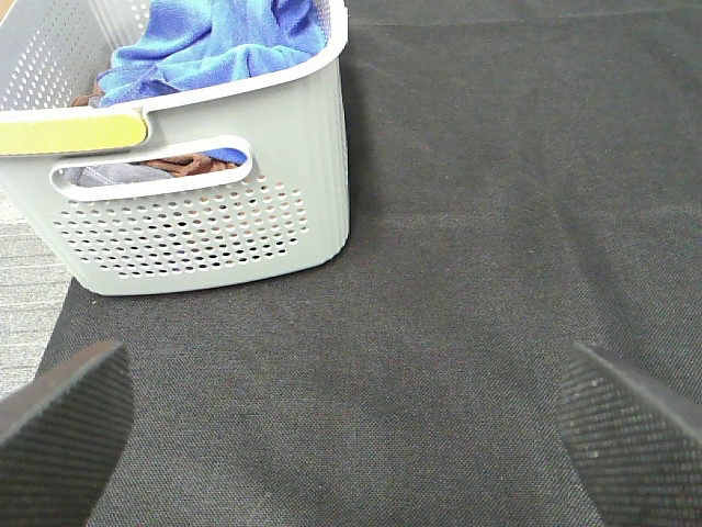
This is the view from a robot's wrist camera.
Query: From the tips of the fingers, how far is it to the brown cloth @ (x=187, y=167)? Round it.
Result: Approx. 39 centimeters.
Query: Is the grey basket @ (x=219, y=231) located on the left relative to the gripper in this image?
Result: Yes.
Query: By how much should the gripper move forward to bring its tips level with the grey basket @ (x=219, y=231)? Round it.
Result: Approx. 26 centimeters.
